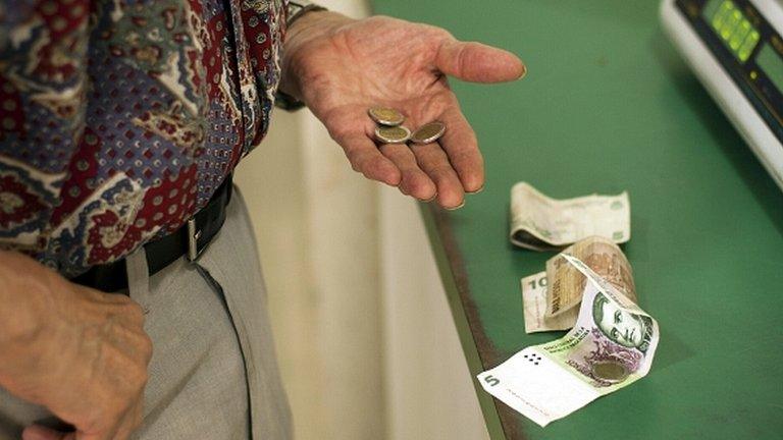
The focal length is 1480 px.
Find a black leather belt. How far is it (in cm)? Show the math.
Location: (167, 245)
Edge pixels: (88, 286), (230, 199)
Size in pixels = sqrt((230 - 88)^2 + (286 - 199)^2) = 167 px
True size ≈ 13.4 cm
Depth = focal length * true size / size in pixels = 1480 * 13.4 / 167 = 118.8 cm
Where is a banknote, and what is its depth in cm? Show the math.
Location: (579, 355)
Edge pixels: (508, 404), (644, 313)
Size in pixels = sqrt((644 - 508)^2 + (404 - 313)^2) = 164 px
True size ≈ 13.2 cm
Depth = focal length * true size / size in pixels = 1480 * 13.2 / 164 = 119.1 cm
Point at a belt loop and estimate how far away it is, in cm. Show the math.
Location: (138, 275)
Edge pixels: (137, 250), (139, 299)
Size in pixels = sqrt((139 - 137)^2 + (299 - 250)^2) = 49 px
True size ≈ 3.9 cm
Depth = focal length * true size / size in pixels = 1480 * 3.9 / 49 = 117.8 cm
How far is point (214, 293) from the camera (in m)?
1.255
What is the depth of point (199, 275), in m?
1.235
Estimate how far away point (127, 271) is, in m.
1.142
